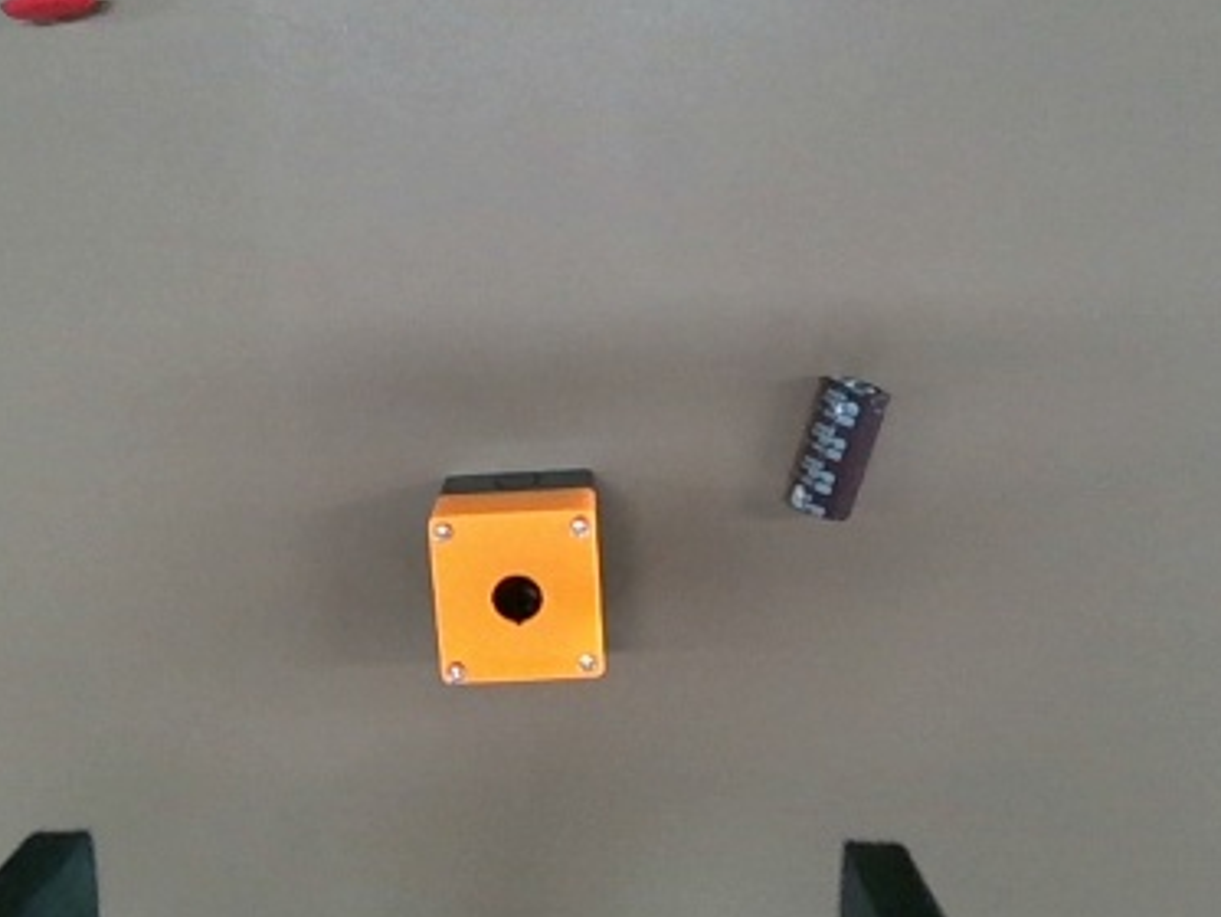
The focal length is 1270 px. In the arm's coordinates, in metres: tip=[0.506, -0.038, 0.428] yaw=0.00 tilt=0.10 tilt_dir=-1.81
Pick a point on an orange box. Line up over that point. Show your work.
Orange box: at (509, 535)
Where the gripper would land: (553, 343)
Error right in the image ~ -0.019 m
Error up in the image ~ -0.074 m
Image right, in the arm's axes = (cos(yaw), sin(yaw)) = (cos(0.00), sin(0.00)) = (1.000, 0.000)
Image up, in the arm's axes = (-sin(yaw), cos(yaw)) = (0.000, 1.000)
Move = error right * image right + error up * image up = -0.019 * (1.000, 0.000) + (-0.074) * (0.000, 1.000) = (-0.019, -0.074) m
Goal = tip + move = (0.506, -0.038) + (-0.019, -0.074) = (0.487, -0.112) m
Distance to move = sqrt((-0.019)**2 + (-0.074)**2) = 0.076 m
Lined up to begin with (within 0.02 m)? 0.076 >= 0.02, so no
